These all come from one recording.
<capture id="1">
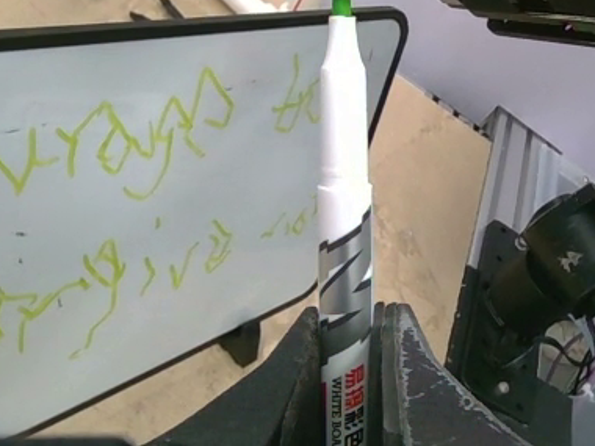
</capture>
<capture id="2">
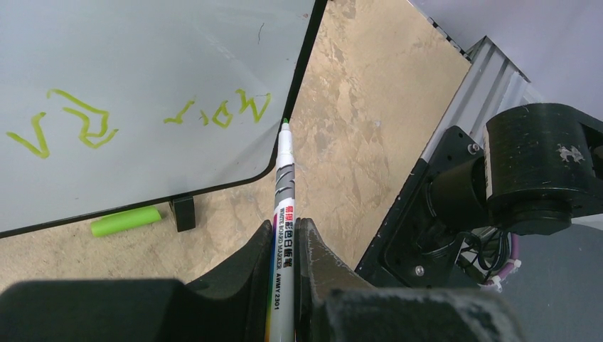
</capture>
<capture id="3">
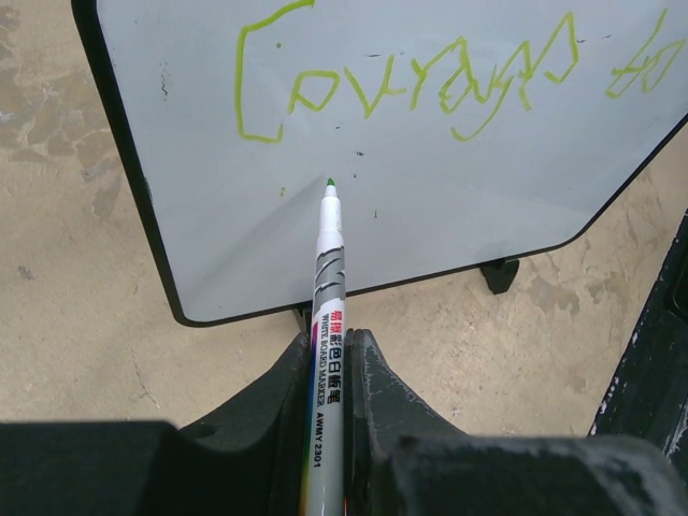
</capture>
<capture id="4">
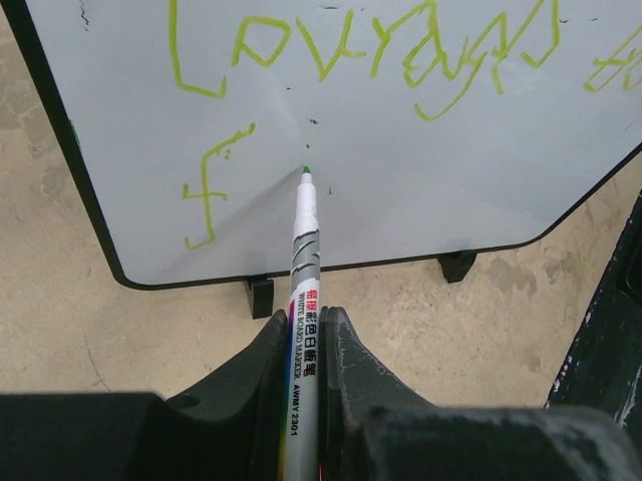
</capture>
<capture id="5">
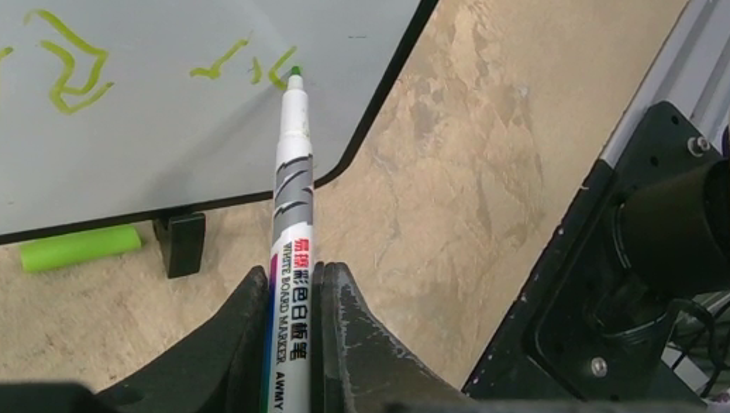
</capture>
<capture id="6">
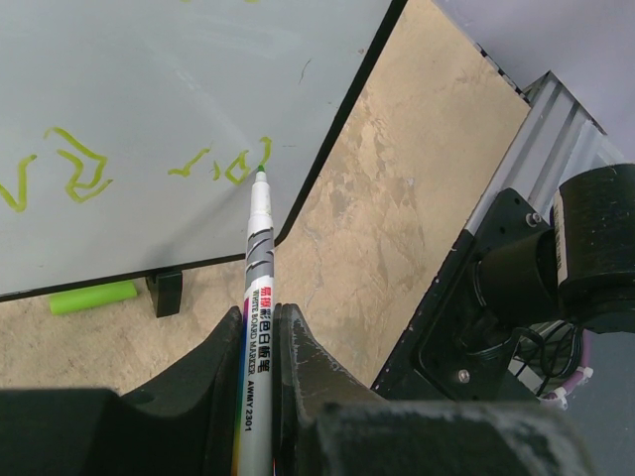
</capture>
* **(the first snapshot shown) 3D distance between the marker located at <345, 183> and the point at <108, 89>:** 6.4 in
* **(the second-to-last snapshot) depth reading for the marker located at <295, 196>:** 5.7 in
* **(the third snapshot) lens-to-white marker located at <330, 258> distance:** 6.0 in
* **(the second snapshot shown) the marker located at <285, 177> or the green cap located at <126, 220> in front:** the marker
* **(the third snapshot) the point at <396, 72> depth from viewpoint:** 6.4 in
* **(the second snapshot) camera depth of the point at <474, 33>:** 18.3 in
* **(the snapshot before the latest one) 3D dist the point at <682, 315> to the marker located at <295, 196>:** 11.1 in
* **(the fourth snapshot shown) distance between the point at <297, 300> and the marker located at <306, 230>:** 1.2 in
